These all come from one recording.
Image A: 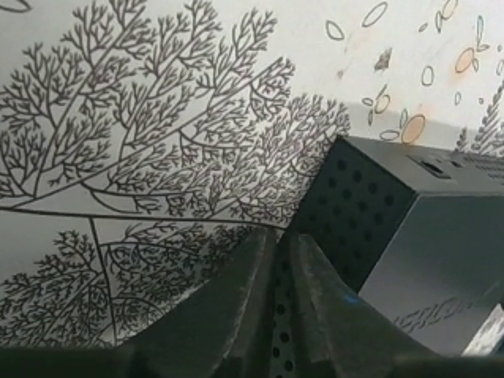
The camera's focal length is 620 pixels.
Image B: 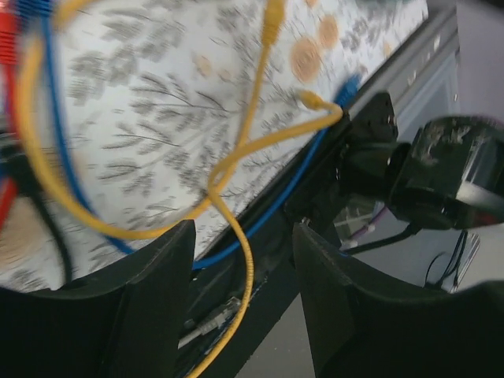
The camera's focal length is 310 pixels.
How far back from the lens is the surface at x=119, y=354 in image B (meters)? about 0.064 m
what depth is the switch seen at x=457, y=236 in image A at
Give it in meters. about 0.173 m
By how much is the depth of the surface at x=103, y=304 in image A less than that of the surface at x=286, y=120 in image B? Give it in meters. 0.154 m
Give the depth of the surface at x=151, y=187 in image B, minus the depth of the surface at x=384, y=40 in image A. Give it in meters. 0.076 m
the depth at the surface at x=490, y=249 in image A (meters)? about 0.206 m
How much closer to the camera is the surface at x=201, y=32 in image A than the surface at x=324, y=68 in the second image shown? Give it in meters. 0.197 m
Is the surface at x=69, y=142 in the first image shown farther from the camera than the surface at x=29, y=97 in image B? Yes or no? no
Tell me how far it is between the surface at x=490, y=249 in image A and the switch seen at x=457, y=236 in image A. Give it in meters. about 0.041 m
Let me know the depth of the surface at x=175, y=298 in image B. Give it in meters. about 0.108 m
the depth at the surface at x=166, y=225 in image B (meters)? about 0.225 m
